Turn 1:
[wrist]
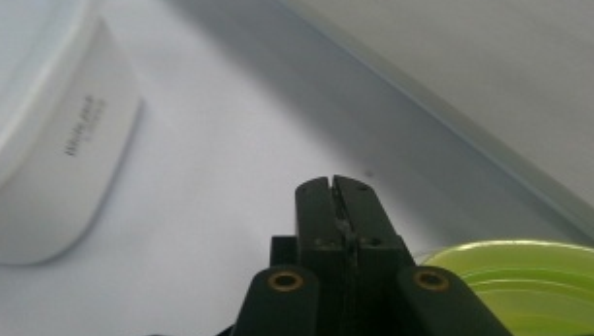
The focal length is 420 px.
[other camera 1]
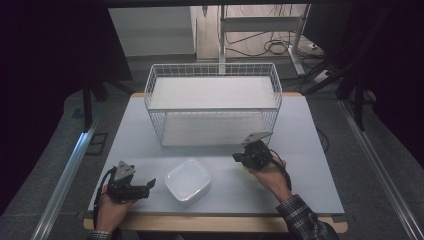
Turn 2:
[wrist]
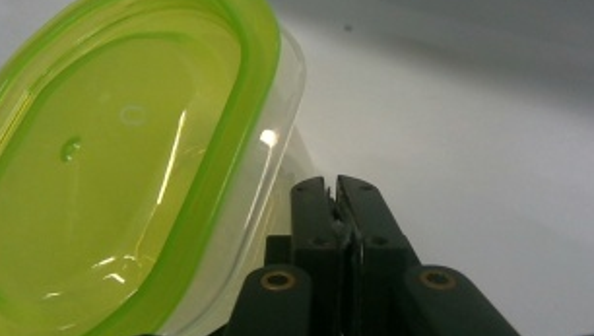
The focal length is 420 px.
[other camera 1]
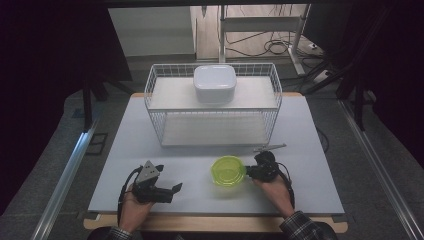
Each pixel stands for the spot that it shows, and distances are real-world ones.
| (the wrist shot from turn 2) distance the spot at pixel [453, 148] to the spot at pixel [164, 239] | 10 cm |
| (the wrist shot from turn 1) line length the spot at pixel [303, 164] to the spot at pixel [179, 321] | 8 cm |
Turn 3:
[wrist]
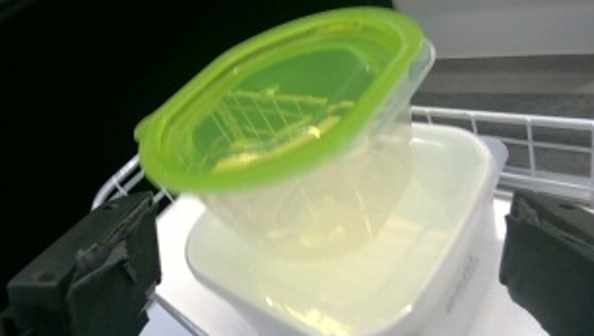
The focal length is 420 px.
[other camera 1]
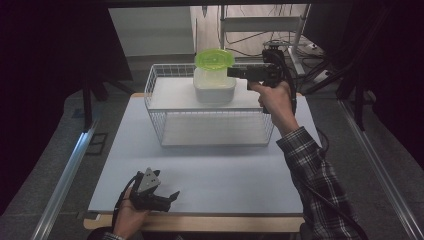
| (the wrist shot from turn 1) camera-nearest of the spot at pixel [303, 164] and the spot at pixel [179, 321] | The spot at pixel [179, 321] |
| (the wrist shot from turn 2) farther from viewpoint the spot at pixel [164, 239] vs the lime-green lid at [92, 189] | The lime-green lid at [92, 189] |
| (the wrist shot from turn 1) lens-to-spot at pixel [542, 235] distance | 16 cm |
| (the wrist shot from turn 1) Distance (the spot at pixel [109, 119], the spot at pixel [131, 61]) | 7 cm |
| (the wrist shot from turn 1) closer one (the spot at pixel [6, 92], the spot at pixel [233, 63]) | The spot at pixel [6, 92] |
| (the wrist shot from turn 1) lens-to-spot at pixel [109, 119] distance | 18 cm |
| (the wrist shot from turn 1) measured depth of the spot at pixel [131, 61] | 23 cm |
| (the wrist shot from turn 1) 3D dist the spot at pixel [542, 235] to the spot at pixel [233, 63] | 16 cm |
